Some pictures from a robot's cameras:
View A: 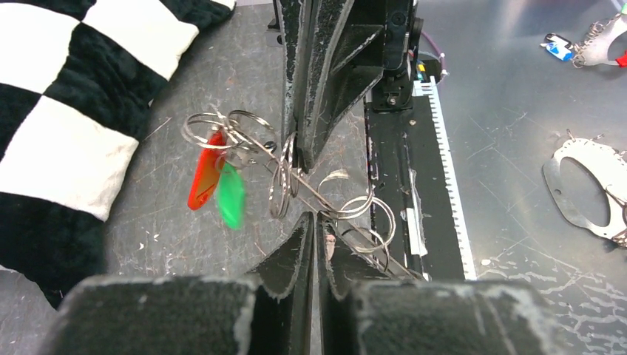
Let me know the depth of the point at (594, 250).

roughly 16.3 inches

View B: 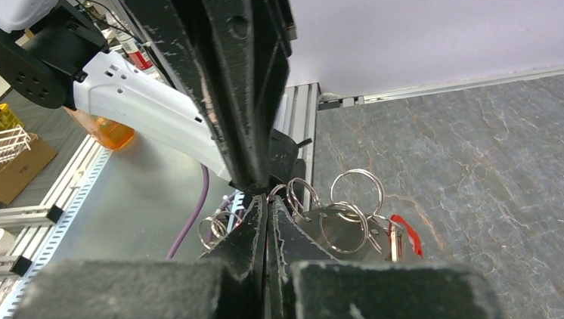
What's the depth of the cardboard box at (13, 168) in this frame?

roughly 82.4 inches

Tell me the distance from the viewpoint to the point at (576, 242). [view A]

roughly 16.6 inches

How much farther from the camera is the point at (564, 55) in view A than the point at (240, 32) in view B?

17.3 inches

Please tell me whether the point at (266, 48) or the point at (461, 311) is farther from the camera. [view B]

the point at (266, 48)

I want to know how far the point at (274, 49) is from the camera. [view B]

roughly 6.9 inches

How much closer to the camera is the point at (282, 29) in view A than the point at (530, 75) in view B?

16.7 inches

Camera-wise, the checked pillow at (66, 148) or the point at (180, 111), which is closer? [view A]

the checked pillow at (66, 148)

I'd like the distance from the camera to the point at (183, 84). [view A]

roughly 25.7 inches

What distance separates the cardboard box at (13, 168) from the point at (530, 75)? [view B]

roughly 105.9 inches

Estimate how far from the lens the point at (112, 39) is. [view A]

roughly 20.4 inches

